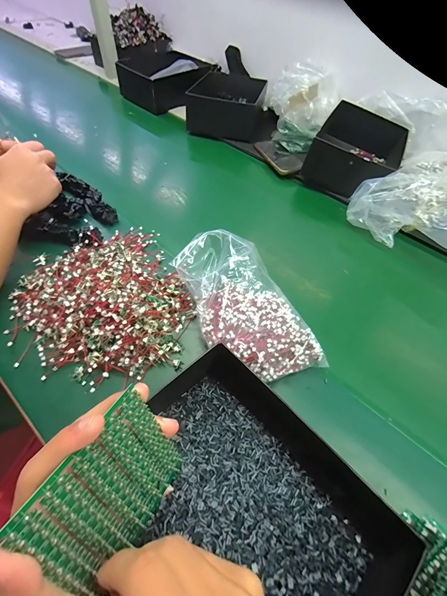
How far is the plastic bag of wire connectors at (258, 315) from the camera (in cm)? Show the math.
Edge pixels: (193, 238), (285, 376)
Actual size ≈ 22.7 cm
Size in the image = √((285 − 193)² + (376 − 238)²) = 166 px
Focal length ≈ 280 px
Depth = focal length × actual size / size in the image = 280 × 22.7 / 166 = 38.3 cm
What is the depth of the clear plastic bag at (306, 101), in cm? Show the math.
Edge pixels: (321, 67), (274, 140)
Actual size ≈ 23.8 cm
Size in the image = √((321 − 274)² + (140 − 67)²) = 87 px
Depth = focal length × actual size / size in the image = 280 × 23.8 / 87 = 76.6 cm
